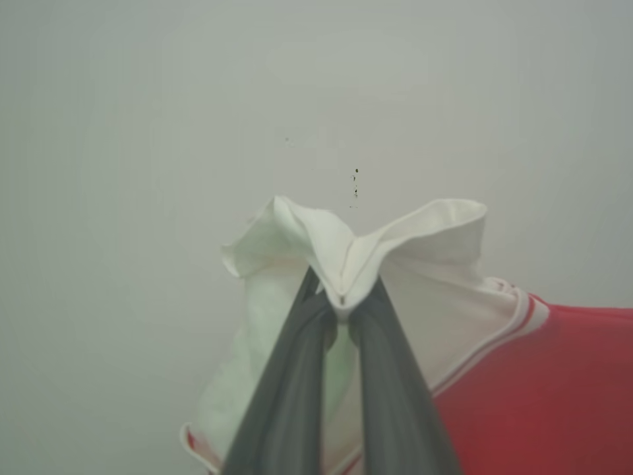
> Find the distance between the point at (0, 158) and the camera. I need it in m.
0.390 m
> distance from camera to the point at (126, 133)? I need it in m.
0.407 m
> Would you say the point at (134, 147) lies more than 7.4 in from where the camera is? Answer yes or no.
Yes
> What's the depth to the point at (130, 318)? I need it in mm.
391 mm
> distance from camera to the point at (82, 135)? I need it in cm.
40.1 cm
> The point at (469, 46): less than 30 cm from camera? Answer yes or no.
No
